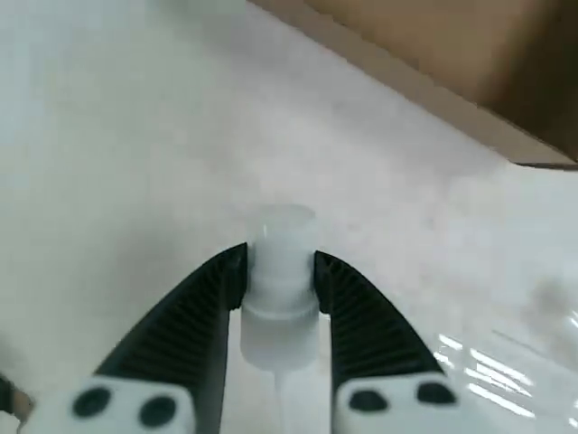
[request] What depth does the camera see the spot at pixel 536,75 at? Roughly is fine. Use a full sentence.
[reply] The distance from the camera to the spot at pixel 536,75 comes out to 0.19 metres.
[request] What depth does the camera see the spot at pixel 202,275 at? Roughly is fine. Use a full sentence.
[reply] The distance from the camera to the spot at pixel 202,275 comes out to 0.12 metres.
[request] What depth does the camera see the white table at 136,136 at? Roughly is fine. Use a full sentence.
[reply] The distance from the camera to the white table at 136,136 comes out to 0.21 metres.
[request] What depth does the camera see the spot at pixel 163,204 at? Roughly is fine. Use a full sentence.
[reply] The distance from the camera to the spot at pixel 163,204 comes out to 0.21 metres.
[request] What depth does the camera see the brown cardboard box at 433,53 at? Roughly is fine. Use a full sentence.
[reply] The distance from the camera to the brown cardboard box at 433,53 comes out to 0.20 metres.
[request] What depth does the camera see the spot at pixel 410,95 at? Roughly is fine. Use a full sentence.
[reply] The distance from the camera to the spot at pixel 410,95 comes out to 0.19 metres.
